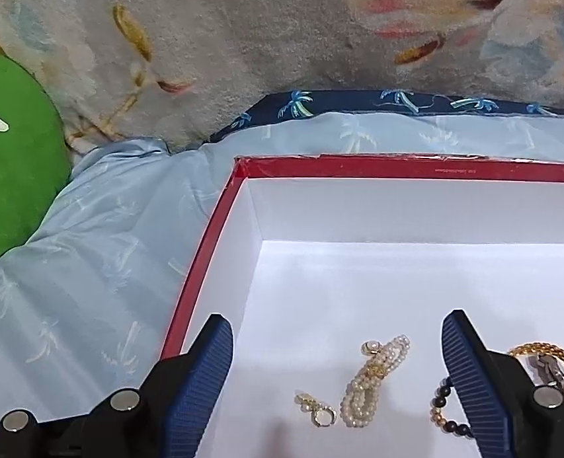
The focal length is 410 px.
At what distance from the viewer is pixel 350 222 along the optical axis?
327 millimetres

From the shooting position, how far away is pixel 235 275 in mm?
299

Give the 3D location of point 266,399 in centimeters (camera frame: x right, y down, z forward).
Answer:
(-1.3, 11.6, 26.1)

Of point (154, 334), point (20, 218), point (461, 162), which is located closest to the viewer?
point (461, 162)

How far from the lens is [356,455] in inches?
8.83

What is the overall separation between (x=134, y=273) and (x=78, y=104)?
0.251 meters

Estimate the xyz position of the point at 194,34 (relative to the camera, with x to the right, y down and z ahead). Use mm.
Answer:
(-91, -190, 366)

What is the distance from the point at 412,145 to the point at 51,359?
378 millimetres

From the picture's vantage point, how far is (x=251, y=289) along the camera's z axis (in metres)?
0.328

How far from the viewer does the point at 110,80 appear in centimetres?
41.7

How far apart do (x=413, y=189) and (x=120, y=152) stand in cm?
36.6

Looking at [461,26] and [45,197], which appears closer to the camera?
[461,26]

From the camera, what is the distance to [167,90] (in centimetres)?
42.4

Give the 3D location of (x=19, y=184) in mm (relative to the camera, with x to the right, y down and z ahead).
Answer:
(-323, -49, 421)

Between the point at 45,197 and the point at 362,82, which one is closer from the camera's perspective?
the point at 362,82

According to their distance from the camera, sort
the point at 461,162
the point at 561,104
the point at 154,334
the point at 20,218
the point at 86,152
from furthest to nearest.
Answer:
the point at 86,152, the point at 20,218, the point at 561,104, the point at 154,334, the point at 461,162

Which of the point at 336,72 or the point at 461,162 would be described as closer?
the point at 461,162

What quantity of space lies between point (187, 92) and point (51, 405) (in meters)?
0.339

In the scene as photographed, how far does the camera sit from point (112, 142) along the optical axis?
49.3 centimetres

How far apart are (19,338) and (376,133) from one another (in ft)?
1.290

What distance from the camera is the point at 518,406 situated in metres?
0.069

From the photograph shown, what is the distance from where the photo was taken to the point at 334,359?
0.274 meters

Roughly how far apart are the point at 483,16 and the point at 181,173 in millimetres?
342
